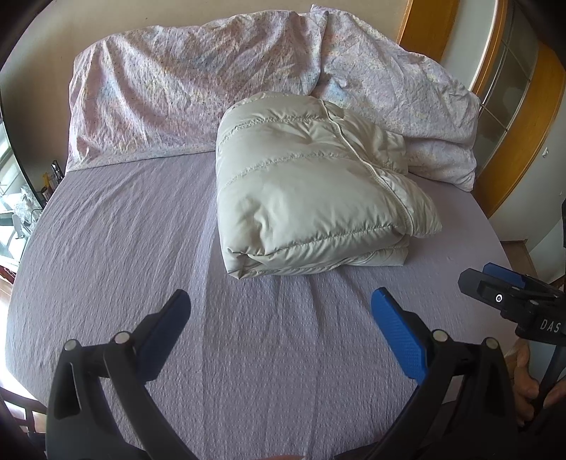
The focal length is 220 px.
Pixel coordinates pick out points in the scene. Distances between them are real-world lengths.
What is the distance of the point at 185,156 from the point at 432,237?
1.560 feet

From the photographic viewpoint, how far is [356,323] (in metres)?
0.205

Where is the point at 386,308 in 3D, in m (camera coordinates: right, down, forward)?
(0.048, 0.036, 0.088)

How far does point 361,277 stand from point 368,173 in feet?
0.395

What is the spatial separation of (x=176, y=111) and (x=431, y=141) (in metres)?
0.597

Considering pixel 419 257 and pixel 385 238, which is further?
pixel 419 257

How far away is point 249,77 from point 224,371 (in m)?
0.444

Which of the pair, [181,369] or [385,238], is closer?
[181,369]

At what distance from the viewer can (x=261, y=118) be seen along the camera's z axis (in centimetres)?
26.0

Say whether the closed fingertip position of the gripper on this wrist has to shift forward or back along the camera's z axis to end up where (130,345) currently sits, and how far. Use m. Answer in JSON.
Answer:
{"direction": "back", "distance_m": 0.074}

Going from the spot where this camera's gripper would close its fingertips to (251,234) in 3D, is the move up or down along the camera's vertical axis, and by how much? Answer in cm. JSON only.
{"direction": "up", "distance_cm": 3.2}

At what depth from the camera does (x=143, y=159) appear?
354mm

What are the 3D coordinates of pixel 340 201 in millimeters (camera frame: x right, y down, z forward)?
(54, -27, 195)

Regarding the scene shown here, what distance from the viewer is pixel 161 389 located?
12.9 centimetres

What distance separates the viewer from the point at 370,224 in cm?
19.5

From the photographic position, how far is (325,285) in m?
0.230

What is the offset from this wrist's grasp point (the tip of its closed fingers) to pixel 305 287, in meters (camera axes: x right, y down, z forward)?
(0.025, 0.025, 0.095)

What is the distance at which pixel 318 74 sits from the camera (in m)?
0.357

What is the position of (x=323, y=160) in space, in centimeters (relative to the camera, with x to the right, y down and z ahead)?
(4.4, -7.4, 21.8)

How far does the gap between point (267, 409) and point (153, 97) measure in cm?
49.5

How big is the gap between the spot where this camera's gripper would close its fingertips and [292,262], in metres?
0.071

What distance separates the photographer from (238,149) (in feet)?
0.781

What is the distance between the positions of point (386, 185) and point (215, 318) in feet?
0.733

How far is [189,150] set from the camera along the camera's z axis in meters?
0.375

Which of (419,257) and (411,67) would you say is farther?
(411,67)

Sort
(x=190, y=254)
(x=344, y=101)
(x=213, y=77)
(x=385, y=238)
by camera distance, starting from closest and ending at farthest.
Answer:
(x=385, y=238) → (x=190, y=254) → (x=213, y=77) → (x=344, y=101)

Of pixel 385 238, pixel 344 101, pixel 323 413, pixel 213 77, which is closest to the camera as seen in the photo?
pixel 323 413
